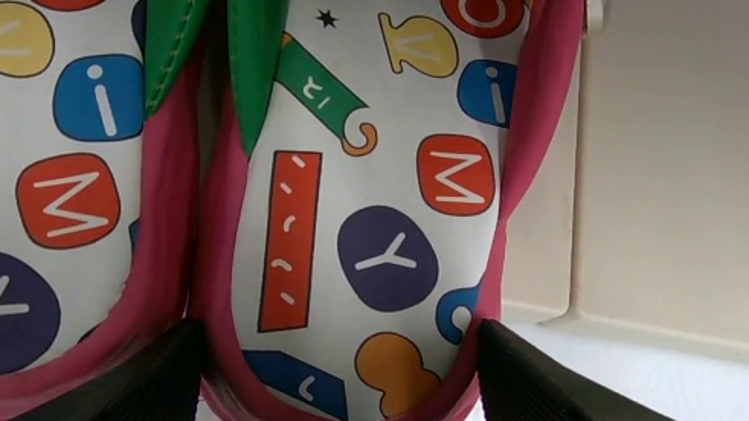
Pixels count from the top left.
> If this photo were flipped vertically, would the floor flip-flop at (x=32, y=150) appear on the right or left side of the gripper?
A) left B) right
A)
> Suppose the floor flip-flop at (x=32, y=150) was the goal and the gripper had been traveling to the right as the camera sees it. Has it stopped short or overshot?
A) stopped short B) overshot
B)
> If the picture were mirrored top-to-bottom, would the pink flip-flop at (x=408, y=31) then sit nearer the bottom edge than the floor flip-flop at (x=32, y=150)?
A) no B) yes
B)
